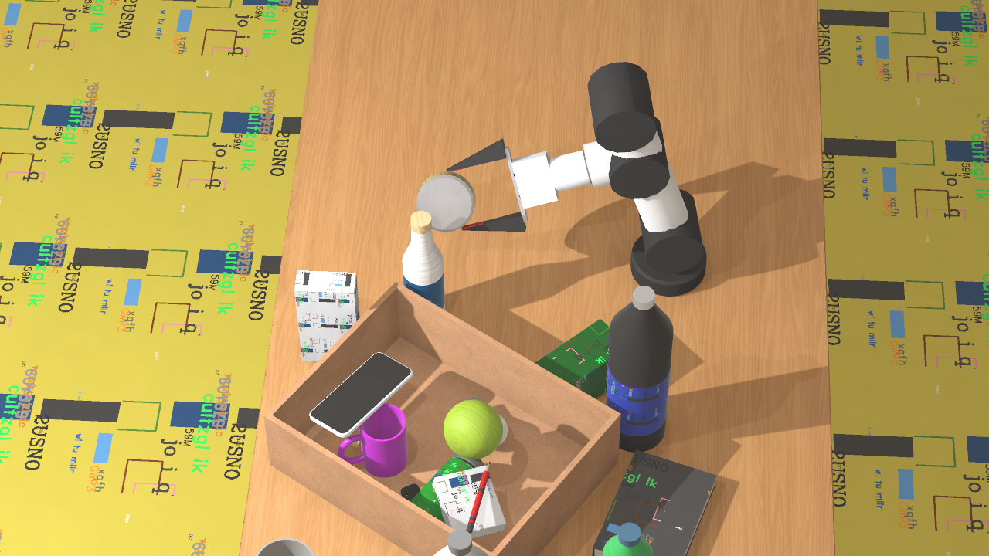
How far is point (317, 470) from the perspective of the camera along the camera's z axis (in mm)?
3505

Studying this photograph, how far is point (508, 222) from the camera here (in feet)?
11.925

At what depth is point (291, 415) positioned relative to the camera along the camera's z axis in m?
3.552

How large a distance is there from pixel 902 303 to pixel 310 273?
1535mm

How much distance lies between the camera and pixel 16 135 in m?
5.010

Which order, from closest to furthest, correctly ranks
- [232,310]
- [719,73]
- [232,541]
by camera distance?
[719,73] < [232,541] < [232,310]

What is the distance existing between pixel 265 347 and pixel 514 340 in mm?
1048

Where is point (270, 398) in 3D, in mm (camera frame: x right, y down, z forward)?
(-329, 176, 3666)

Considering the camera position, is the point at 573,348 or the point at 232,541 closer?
the point at 573,348

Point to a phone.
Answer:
(361,394)

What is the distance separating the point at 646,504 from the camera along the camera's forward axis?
3517mm

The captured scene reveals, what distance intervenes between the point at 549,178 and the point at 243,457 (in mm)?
1146

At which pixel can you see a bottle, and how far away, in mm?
(423, 262), 3620 mm

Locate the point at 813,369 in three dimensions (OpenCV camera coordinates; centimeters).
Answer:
(47.1, 13.5, 369.3)

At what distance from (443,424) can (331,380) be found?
17.4cm

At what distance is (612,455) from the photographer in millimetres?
3553

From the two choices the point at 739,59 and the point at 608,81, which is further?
the point at 739,59

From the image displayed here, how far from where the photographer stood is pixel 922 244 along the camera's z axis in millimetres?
4819

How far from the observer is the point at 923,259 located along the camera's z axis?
4.795 meters
